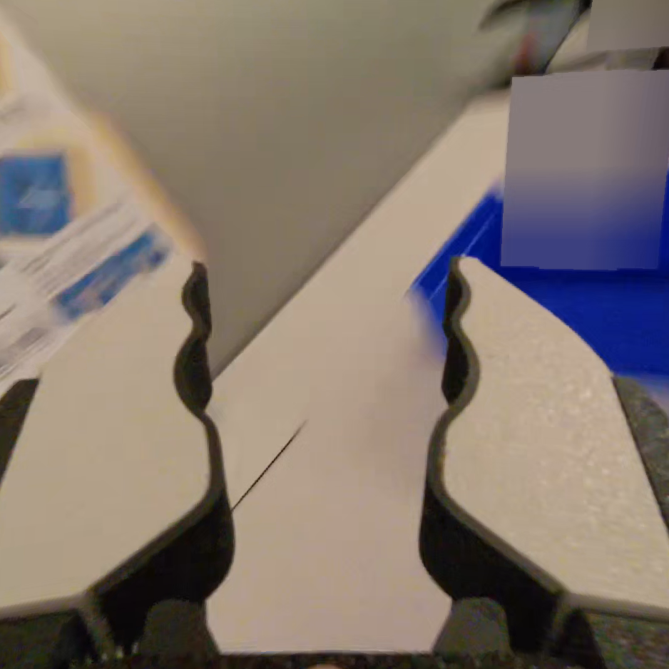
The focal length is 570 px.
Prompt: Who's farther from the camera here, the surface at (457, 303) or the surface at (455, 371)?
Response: surface at (457, 303)

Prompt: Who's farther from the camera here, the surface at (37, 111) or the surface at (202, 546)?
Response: surface at (37, 111)

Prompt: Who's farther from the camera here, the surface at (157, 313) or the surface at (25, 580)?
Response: surface at (157, 313)

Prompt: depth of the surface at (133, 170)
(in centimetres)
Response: 59.7

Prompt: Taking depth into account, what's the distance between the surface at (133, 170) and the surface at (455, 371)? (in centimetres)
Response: 57.5

